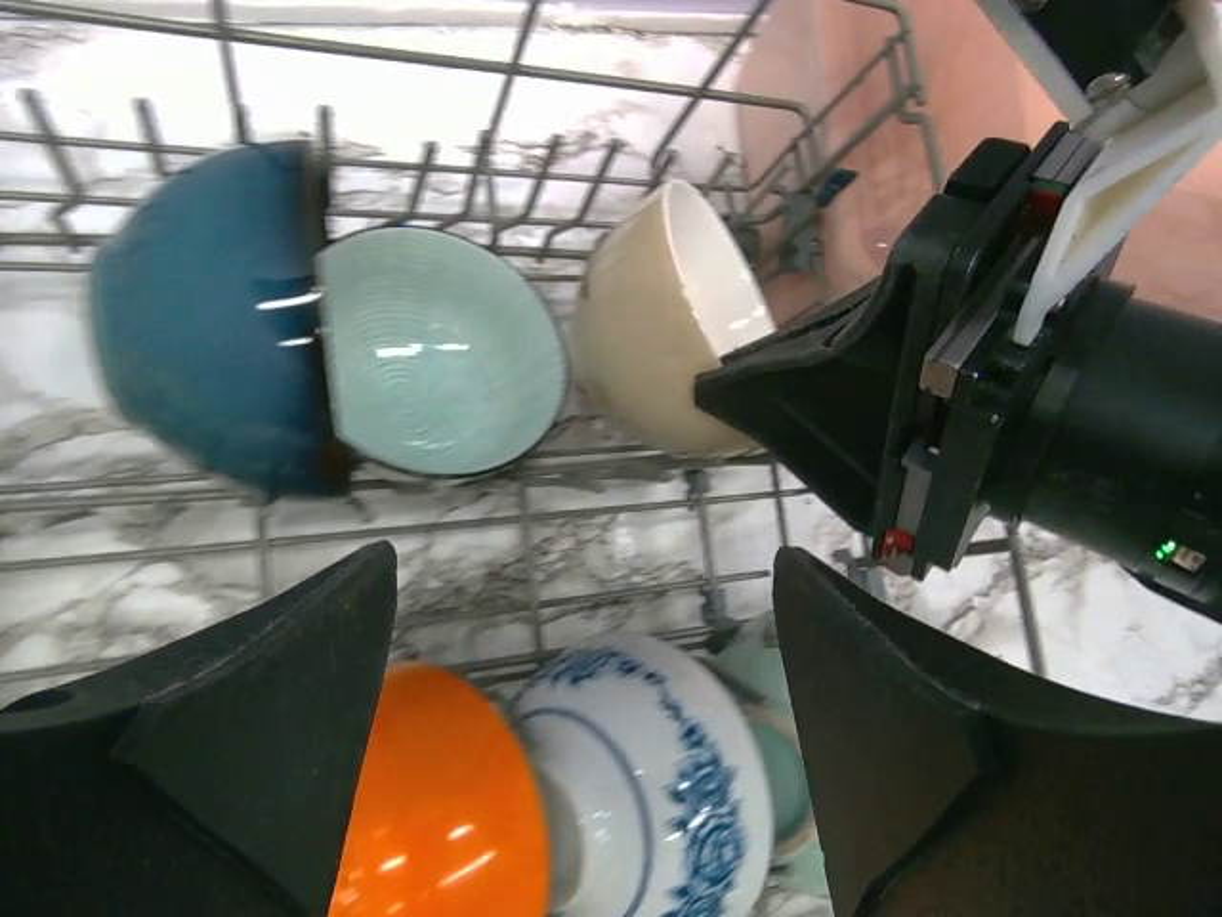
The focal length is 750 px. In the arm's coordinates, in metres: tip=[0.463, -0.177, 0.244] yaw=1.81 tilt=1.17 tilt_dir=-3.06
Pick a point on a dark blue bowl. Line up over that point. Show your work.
Dark blue bowl: pixel (201, 291)
Spot straight below the gripper: (435, 627)
Error right in the image ≈ -0.089 m
Error up in the image ≈ 0.081 m
Image right, in the arm's axes = (cos(yaw), sin(yaw)) = (cos(1.81), sin(1.81)) = (-0.237, 0.972)
Image up, in the arm's axes = (-sin(yaw), cos(yaw)) = (-0.972, -0.237)
Move = error right * image right + error up * image up = -0.089 * (-0.237, 0.972) + 0.081 * (-0.972, -0.237) = (-0.058, -0.106) m
Target = tip + move = (0.463, -0.177) + (-0.058, -0.106) = (0.405, -0.283) m
Distance to move = sqrt((-0.058)^2 + (-0.106)^2) = 0.121 m
Lined up before the move (within 0.02 m)? 0.121 >= 0.02, so no
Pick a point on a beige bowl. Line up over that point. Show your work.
Beige bowl: pixel (673, 300)
Spot straight below the gripper: (435, 627)
Error right in the image ≈ 0.055 m
Error up in the image ≈ 0.104 m
Image right, in the arm's axes = (cos(yaw), sin(yaw)) = (cos(1.81), sin(1.81)) = (-0.237, 0.972)
Image up, in the arm's axes = (-sin(yaw), cos(yaw)) = (-0.972, -0.237)
Move = error right * image right + error up * image up = 0.055 * (-0.237, 0.972) + 0.104 * (-0.972, -0.237) = (-0.114, 0.029) m
Target = tip + move = (0.463, -0.177) + (-0.114, 0.029) = (0.349, -0.148) m
Distance to move = sqrt((-0.114)^2 + 0.029^2) = 0.118 m
Lined up before the move (within 0.02 m)? 0.118 >= 0.02, so no
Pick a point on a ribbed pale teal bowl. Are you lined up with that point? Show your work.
Ribbed pale teal bowl: pixel (447, 367)
Spot straight below the gripper: (435, 627)
Error right in the image ≈ -0.007 m
Error up in the image ≈ 0.113 m
Image right, in the arm's axes = (cos(yaw), sin(yaw)) = (cos(1.81), sin(1.81)) = (-0.237, 0.972)
Image up, in the arm's axes = (-sin(yaw), cos(yaw)) = (-0.972, -0.237)
Move = error right * image right + error up * image up = -0.007 * (-0.237, 0.972) + 0.113 * (-0.972, -0.237) = (-0.108, -0.034) m
Target = tip + move = (0.463, -0.177) + (-0.108, -0.034) = (0.355, -0.211) m
Distance to move = sqrt((-0.108)^2 + (-0.034)^2) = 0.113 m
Lined up (within 0.02 m)? 0.113 >= 0.02, so no
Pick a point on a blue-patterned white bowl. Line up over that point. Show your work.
Blue-patterned white bowl: pixel (638, 740)
Spot straight below the gripper: (435, 627)
Error right in the image ≈ 0.052 m
Error up in the image ≈ -0.043 m
Image right, in the arm's axes = (cos(yaw), sin(yaw)) = (cos(1.81), sin(1.81)) = (-0.237, 0.972)
Image up, in the arm's axes = (-sin(yaw), cos(yaw)) = (-0.972, -0.237)
Move = error right * image right + error up * image up = 0.052 * (-0.237, 0.972) + (-0.043) * (-0.972, -0.237) = (0.029, 0.061) m
Target = tip + move = (0.463, -0.177) + (0.029, 0.061) = (0.492, -0.116) m
Distance to move = sqrt(0.029^2 + 0.061^2) = 0.068 m
Lined up before the move (within 0.02 m)? 0.068 >= 0.02, so no
